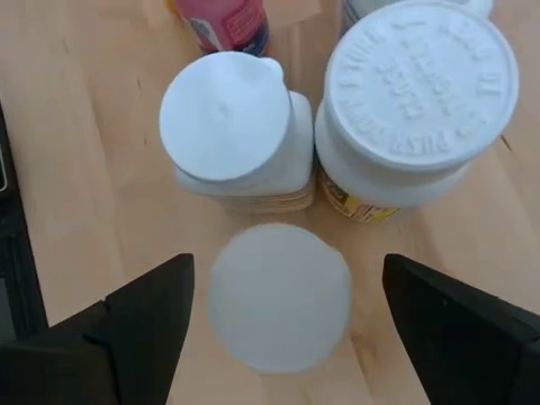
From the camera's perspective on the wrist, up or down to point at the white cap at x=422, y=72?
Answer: up
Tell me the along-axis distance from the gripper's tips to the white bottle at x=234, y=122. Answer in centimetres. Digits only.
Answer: 0.8
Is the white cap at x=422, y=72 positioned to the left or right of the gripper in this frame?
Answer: right
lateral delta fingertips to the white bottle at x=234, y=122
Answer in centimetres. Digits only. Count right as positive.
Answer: -1.7
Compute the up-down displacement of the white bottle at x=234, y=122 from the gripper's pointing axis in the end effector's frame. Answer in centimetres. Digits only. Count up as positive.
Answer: +4.2
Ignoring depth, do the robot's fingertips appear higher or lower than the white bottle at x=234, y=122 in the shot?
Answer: lower
